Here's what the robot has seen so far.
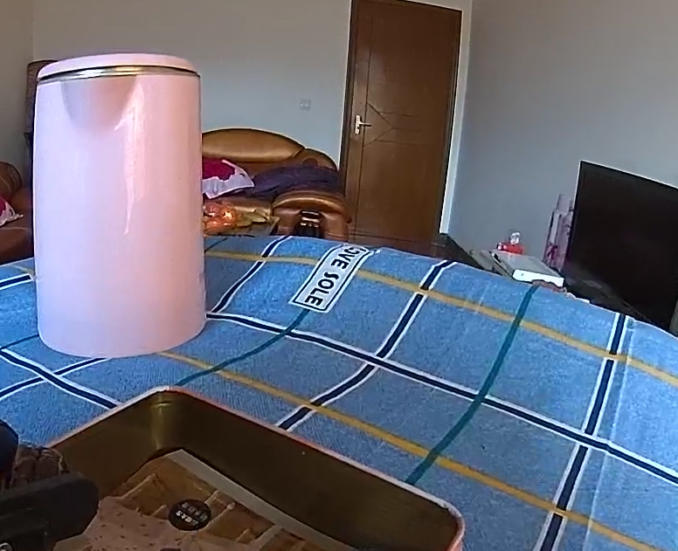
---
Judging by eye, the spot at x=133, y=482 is 22 cm from the camera.
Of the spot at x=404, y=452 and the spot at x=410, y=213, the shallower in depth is the spot at x=404, y=452.
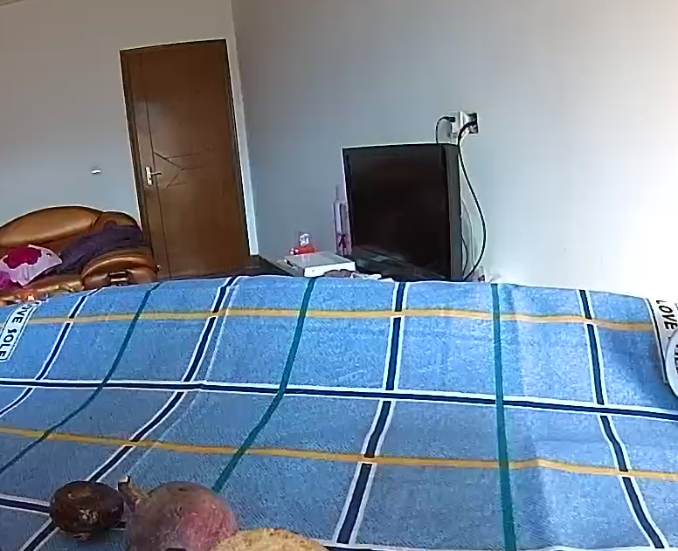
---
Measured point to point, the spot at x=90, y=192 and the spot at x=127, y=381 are 408 cm apart.
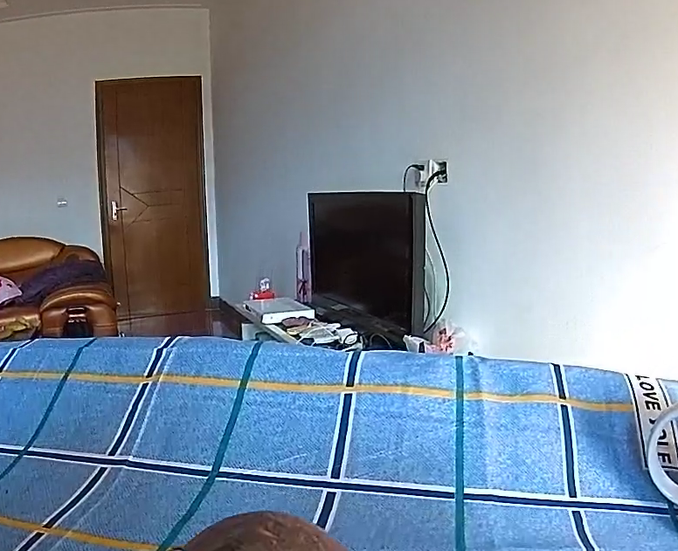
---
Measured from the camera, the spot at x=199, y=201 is 446 cm away.
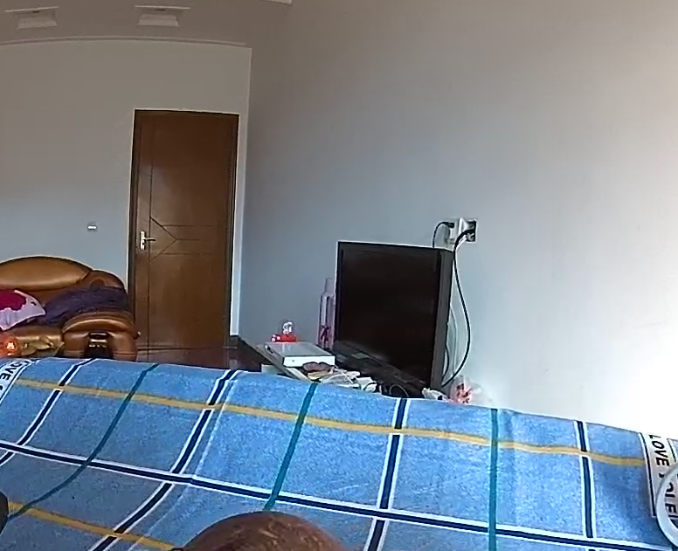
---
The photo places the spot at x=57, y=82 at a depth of 384 cm.
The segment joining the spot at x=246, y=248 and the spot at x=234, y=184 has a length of 59 cm.
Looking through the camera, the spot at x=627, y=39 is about 115 cm away.
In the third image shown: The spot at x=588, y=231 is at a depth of 120 cm.
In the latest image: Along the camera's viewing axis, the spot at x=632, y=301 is 117 cm out.
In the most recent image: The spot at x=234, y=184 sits 457 cm from the camera.
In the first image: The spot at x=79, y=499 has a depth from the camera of 13 cm.
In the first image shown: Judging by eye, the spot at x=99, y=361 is 35 cm from the camera.
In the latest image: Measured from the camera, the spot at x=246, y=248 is 449 cm away.
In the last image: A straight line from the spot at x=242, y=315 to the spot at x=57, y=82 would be 260 cm long.
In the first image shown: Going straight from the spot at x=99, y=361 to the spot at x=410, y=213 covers 429 cm.
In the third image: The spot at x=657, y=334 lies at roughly 103 cm from the camera.
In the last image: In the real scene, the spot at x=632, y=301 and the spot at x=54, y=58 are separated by 443 cm, point to point.
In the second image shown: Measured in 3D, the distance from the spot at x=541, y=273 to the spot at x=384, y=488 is 137 cm.
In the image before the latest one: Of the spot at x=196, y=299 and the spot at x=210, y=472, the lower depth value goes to the spot at x=210, y=472.
